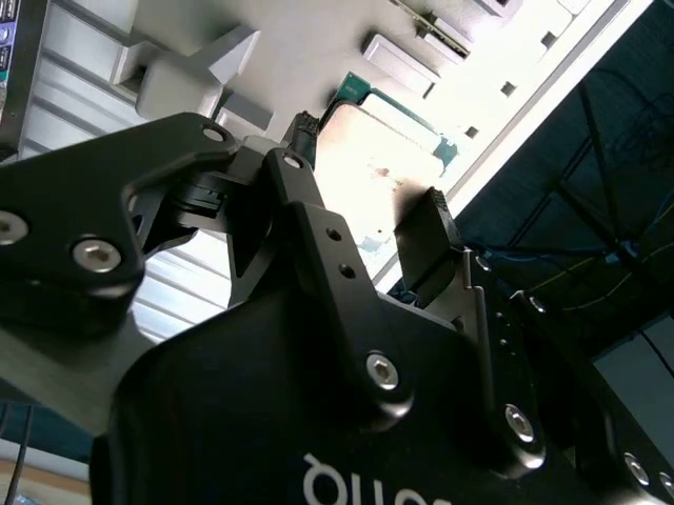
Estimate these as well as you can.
Camera distance of the cpu near (371, 158)?
Options: 9.4 centimetres | 14.3 centimetres
14.3 centimetres
please estimate depth for the spot at (614, 261)
Options: 185.7 centimetres | 98.7 centimetres
98.7 centimetres
how far is it the spot at (193, 389) to the cpu near (371, 158)
Options: 5.3 centimetres | 2.7 centimetres | 20.5 centimetres | 10.4 centimetres
10.4 centimetres
Please report the distance between the lens and the spot at (553, 136).
Options: 117.4 centimetres | 218.5 centimetres
117.4 centimetres
What depth would a depth sensor at the camera report for the spot at (193, 389)?
Options: 12.4 centimetres | 2.8 centimetres | 1.3 centimetres | 5.9 centimetres
5.9 centimetres
Relative to the camera, is the spot at (180, 183) nearer than the spot at (82, 189)?
Options: Yes | No
No
